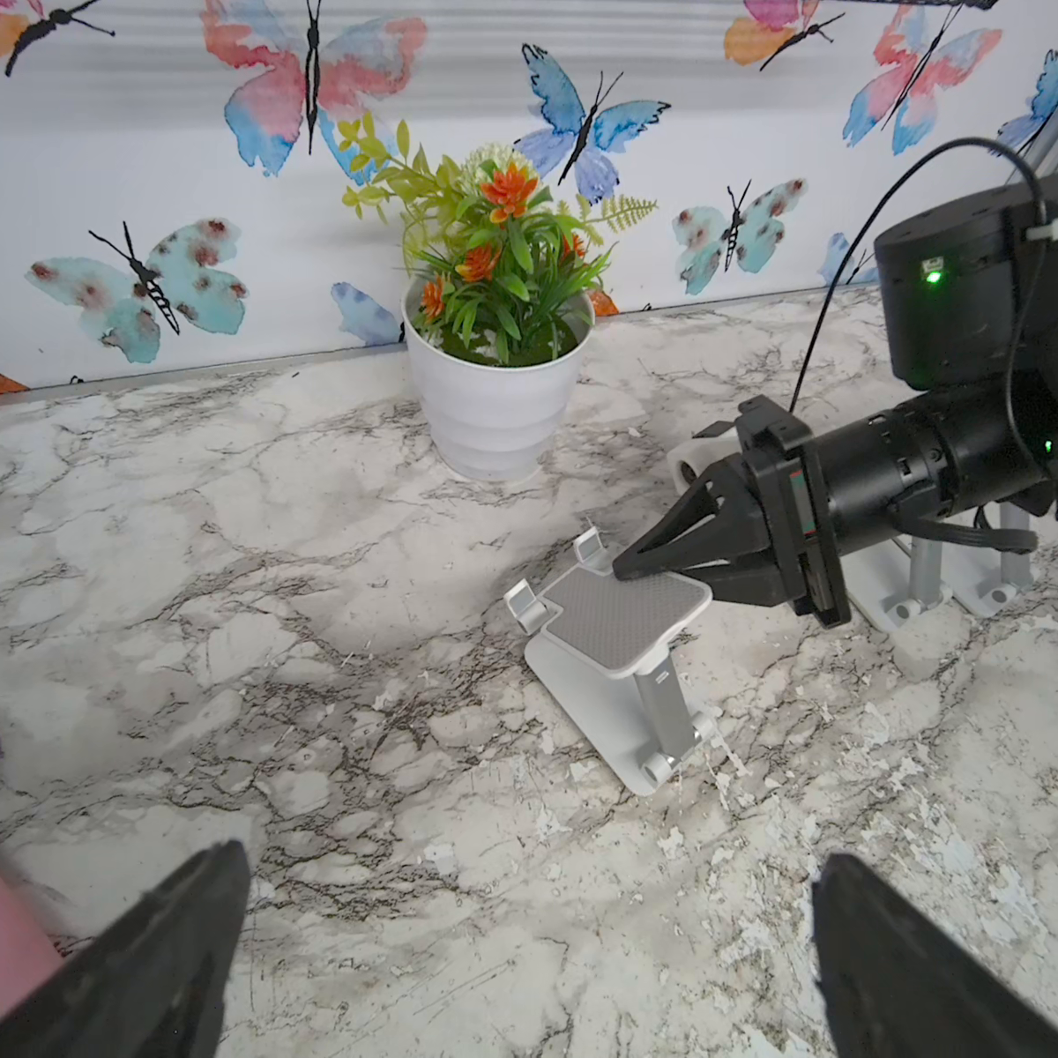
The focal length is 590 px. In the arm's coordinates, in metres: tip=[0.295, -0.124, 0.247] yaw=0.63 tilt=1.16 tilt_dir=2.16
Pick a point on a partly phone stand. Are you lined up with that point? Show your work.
Partly phone stand: pixel (602, 626)
Where the gripper would land, going straight down: (469, 995)
Gap right in the picture ≈ 0.052 m
Gap up in the picture ≈ 0.126 m
Picture right, in the arm's axes = (cos(yaw), sin(yaw)) = (cos(0.63), sin(0.63)) = (0.808, 0.589)
Picture up, in the arm's axes = (-sin(yaw), cos(yaw)) = (-0.589, 0.808)
Move = gap right · picture right + gap up · picture up = 0.052 · (0.808, 0.589) + 0.126 · (-0.589, 0.808) = (-0.032, 0.132) m
New position = tip + move = (0.295, -0.124) + (-0.032, 0.132) = (0.263, 0.008) m
Distance to move = √((-0.032)² + 0.132²) = 0.136 m
Lined up (within 0.02 m)? 0.136 ≥ 0.02, so no
